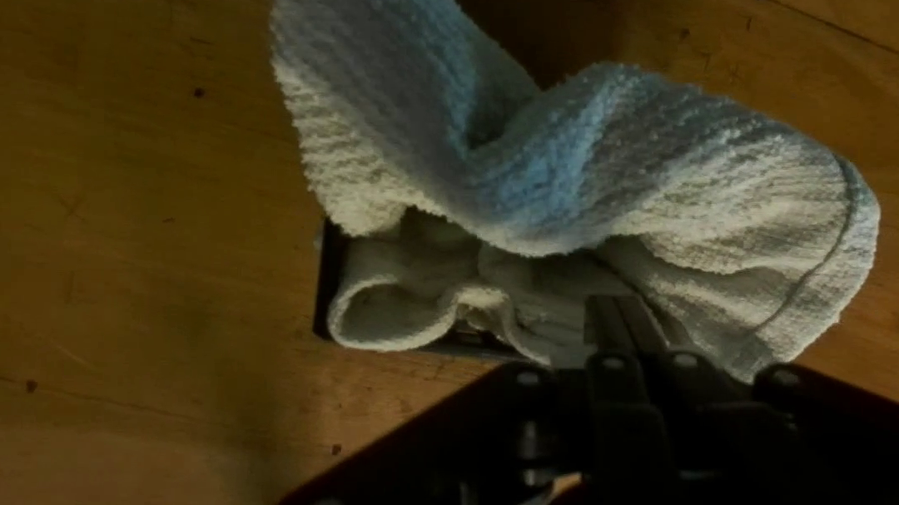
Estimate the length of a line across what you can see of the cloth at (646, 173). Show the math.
Real size ≈ 16.0 cm
Opposite edges: (299, 143), (872, 194)
Size in pixels = √((872 − 299)² + (194 − 143)²) = 575 px
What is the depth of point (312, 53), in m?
0.145
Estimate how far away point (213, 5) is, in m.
0.291
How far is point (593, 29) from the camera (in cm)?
32.1
